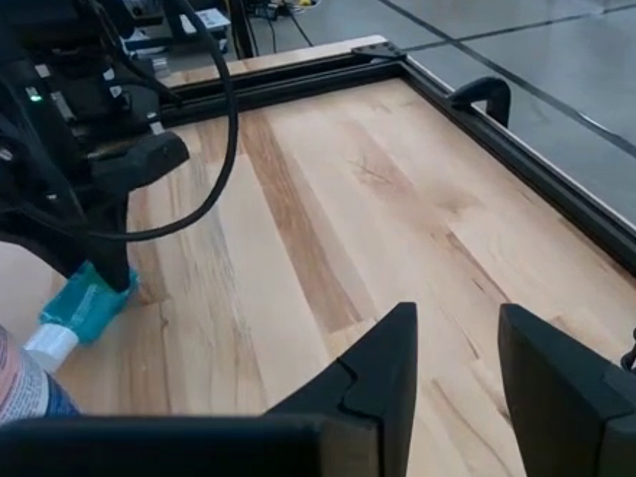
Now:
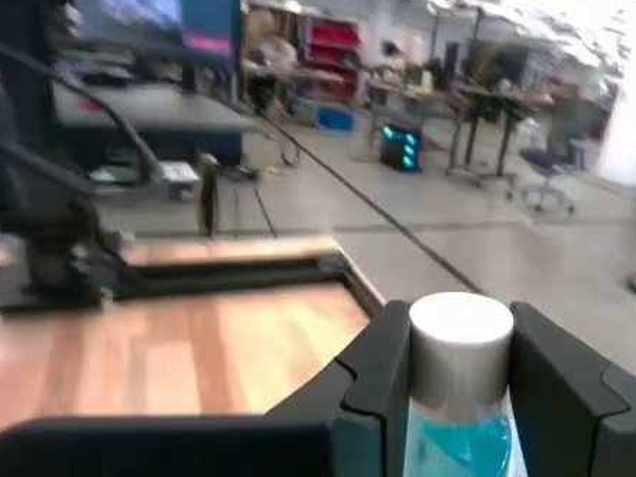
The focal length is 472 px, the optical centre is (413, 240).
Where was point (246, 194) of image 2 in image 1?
[283, 31]
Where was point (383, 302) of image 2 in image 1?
[451, 90]
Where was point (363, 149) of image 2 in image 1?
out of view
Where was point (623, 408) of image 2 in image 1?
on the gripper
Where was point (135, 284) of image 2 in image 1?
[178, 105]
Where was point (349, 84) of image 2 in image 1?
out of view
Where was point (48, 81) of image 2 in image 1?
moved
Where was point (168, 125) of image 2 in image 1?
out of view
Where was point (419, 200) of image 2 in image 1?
[469, 6]
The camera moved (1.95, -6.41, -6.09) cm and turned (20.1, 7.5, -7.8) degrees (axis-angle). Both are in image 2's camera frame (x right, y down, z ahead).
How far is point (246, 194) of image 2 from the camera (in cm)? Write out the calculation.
In image 1: (283, 31)
Lens distortion: small
Corrected for the turn = (283, 31) rotated by (-20.1, -7.5, 7.8) degrees = (247, 186)
Disparity in y = 186 - 194 = -8 px, too small to triangulate
Depth ~ 361.8 cm
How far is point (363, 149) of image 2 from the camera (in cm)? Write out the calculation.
In image 1: out of view, so can't triangulate
Depth ~ 570.9 cm
